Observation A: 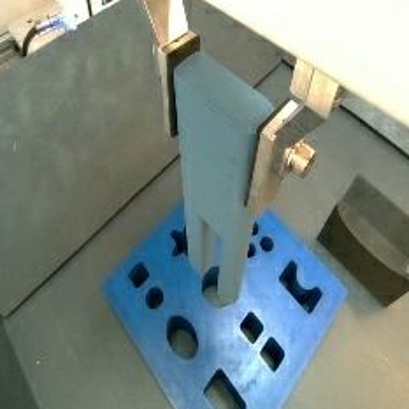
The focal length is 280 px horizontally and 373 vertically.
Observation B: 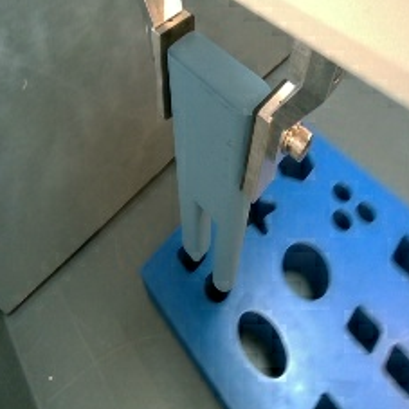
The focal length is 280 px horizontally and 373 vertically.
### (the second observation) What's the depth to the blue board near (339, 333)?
I'd estimate 238 millimeters.

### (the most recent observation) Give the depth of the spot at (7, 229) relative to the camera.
That's 280 millimeters.

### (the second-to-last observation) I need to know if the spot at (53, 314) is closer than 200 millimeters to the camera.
No.

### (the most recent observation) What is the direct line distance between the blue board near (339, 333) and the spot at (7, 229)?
About 321 millimeters.

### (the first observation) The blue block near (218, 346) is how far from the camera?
About 327 millimeters.

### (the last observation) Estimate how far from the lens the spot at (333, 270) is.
Roughly 262 millimeters from the viewpoint.

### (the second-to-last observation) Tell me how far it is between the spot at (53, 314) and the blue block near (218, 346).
approx 240 millimeters

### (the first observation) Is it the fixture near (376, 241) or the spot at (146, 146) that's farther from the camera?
The spot at (146, 146), by depth.

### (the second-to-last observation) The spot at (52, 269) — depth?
Roughly 403 millimeters.

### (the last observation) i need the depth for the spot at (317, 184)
About 303 millimeters from the camera.

